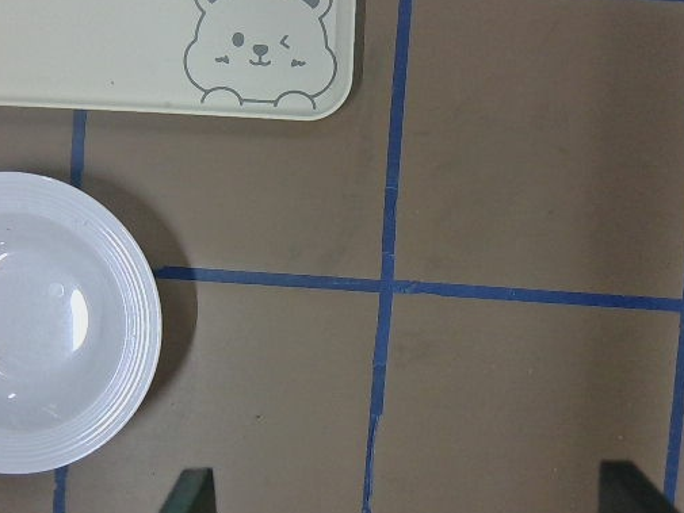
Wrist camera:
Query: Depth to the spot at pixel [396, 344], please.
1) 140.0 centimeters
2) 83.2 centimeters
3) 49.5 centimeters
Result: 3
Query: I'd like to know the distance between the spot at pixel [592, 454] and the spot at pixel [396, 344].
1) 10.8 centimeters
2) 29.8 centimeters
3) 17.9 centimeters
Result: 3
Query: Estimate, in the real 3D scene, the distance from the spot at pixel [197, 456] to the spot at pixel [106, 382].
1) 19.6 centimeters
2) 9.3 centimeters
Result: 2
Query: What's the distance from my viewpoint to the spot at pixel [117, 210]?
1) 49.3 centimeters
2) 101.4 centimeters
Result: 1
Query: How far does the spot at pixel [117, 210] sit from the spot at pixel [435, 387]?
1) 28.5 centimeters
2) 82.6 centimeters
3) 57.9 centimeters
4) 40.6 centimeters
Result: 1
